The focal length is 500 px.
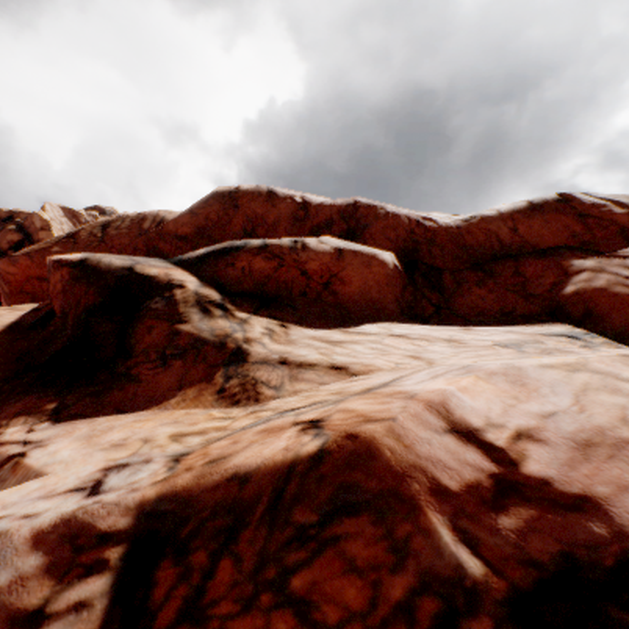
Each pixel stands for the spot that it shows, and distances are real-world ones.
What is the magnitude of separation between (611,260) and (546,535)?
14.6 m

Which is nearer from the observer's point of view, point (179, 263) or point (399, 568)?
point (399, 568)

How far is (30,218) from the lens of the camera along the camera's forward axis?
71.8m

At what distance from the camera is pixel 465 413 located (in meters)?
5.33

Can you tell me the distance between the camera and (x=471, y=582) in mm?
3559

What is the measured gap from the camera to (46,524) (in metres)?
5.07

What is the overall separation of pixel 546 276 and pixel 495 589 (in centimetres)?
1461

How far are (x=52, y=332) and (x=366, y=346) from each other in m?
9.72

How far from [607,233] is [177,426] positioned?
1645 centimetres

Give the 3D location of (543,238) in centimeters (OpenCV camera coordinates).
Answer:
(790, -260, 1871)

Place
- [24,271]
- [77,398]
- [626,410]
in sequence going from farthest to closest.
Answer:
[24,271]
[77,398]
[626,410]

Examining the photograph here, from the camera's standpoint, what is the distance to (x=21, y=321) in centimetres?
1550

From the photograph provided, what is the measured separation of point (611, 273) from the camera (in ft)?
51.9

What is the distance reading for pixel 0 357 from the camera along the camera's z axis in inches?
554

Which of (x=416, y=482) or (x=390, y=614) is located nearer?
(x=390, y=614)

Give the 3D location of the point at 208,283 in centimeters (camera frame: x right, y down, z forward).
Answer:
(-315, -88, 1453)

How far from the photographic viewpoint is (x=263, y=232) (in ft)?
62.3

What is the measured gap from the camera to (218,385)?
33.0ft

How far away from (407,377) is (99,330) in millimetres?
9222

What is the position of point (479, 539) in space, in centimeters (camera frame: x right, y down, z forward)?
(125, 173, 390)

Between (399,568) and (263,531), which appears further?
(263,531)

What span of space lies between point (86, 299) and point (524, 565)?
12.8 meters

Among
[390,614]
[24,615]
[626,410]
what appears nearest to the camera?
[390,614]
